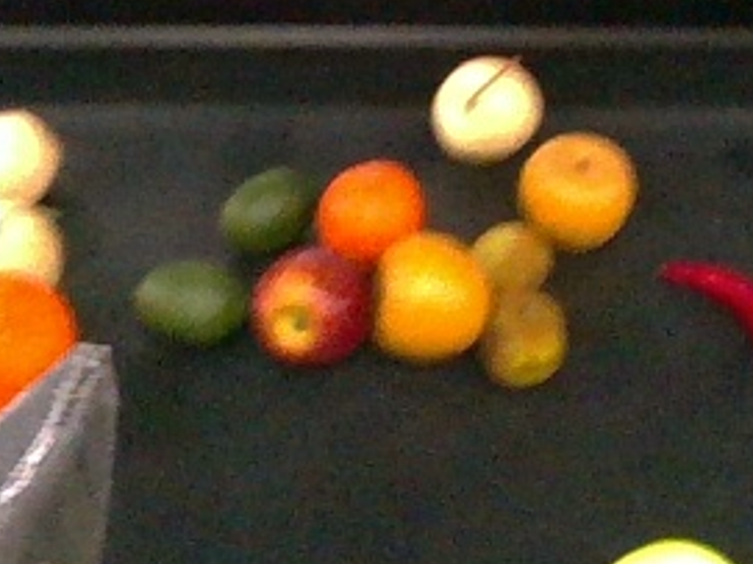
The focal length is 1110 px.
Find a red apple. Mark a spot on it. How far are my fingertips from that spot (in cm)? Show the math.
Where the fingertips would meet: pixel (465, 389), depth ≈ 10.0 cm
Red apple: pixel (312, 295), depth ≈ 72.4 cm
Forward = object depth - fingertip depth = 72.4 - 10.0 = 62.4 cm
Right of the fingertips ≈ -5.1 cm
Down from the fingertips ≈ 7.9 cm
Straight-line distance = √(forward² + right² + down²) = √(62.4² + (-5.1)² + 7.9²) = 63.1 cm
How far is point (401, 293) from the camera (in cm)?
73.2
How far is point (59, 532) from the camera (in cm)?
8.6
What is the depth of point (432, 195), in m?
0.914
